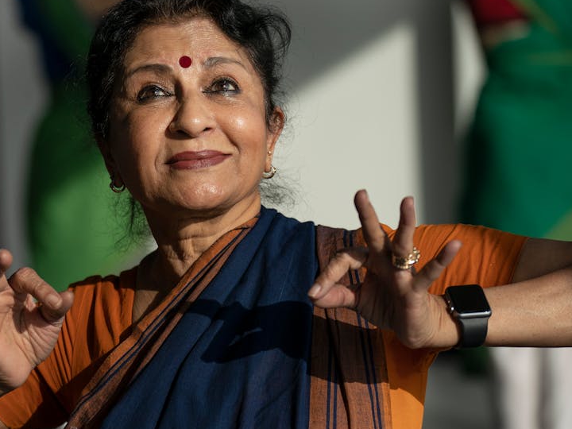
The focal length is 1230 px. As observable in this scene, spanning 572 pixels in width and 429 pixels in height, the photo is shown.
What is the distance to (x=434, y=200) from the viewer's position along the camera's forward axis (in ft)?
17.1

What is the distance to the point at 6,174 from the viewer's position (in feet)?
17.3

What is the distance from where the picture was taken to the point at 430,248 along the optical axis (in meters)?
1.48

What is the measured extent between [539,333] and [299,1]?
392cm

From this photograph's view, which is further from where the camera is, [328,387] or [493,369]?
[493,369]

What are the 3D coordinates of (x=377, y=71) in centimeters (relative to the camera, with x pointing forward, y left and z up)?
(516, -38, 60)

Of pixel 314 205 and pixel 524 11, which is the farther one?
pixel 314 205

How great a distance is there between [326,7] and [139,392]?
12.8 feet

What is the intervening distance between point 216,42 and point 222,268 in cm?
29

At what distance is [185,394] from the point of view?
1.40 meters

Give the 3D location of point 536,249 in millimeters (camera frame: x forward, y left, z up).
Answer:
(1482, -295, -41)

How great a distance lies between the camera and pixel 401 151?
520 cm

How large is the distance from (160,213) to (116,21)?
27cm

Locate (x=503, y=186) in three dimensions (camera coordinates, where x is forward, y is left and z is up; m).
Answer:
(3.59, -0.62, 0.08)

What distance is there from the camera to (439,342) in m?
1.33

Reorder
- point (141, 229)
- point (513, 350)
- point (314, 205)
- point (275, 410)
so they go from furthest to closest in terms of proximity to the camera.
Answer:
point (314, 205), point (513, 350), point (141, 229), point (275, 410)

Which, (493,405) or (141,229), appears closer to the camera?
(141,229)

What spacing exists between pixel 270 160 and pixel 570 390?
79.5 inches

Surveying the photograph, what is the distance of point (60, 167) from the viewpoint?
360 cm

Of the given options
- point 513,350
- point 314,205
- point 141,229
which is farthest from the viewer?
point 314,205

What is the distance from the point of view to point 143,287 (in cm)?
163

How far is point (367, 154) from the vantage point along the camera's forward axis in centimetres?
521

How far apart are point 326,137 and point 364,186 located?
0.28 metres
